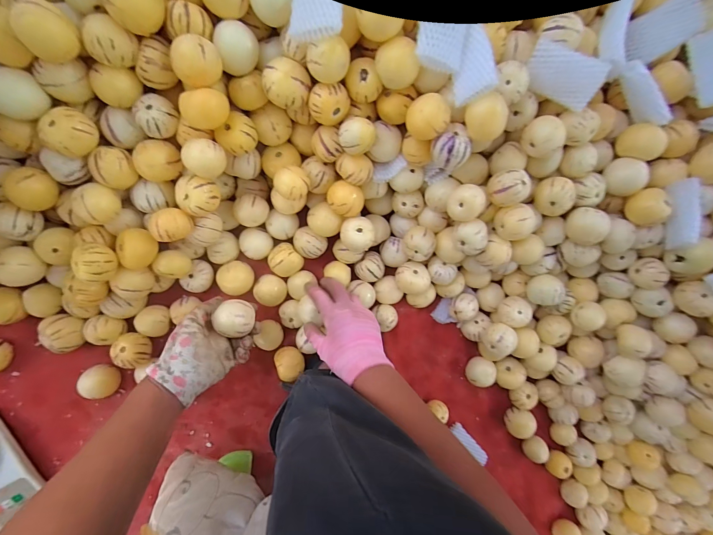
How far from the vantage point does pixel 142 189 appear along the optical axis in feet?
1.384

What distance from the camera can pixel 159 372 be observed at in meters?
0.368

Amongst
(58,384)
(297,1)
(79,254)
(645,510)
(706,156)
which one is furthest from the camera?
(645,510)

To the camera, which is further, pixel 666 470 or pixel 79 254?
pixel 666 470

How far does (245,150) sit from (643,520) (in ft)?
3.193

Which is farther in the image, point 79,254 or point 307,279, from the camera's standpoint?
point 307,279

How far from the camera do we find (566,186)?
0.438m

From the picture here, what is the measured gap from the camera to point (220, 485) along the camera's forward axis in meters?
0.406

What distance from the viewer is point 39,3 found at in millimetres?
303

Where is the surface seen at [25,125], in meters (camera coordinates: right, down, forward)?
(-0.373, -0.160, 0.367)

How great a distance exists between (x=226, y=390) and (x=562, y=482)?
681 mm

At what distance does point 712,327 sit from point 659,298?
0.370 ft

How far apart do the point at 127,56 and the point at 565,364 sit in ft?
2.485

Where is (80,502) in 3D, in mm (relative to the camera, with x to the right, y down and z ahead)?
(-223, 190, 264)

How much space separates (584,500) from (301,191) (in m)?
0.797

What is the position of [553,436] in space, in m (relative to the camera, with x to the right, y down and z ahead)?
(0.389, 0.332, 0.641)

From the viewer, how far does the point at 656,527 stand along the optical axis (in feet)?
2.072

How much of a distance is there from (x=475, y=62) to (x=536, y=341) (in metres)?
0.444

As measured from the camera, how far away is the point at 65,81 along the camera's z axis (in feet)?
1.141

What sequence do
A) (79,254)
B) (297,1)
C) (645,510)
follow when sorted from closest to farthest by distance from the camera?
(297,1) < (79,254) < (645,510)

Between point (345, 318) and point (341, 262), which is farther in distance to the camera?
point (341, 262)

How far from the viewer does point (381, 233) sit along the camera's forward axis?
0.517 metres

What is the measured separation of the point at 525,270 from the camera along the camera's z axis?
1.776 feet
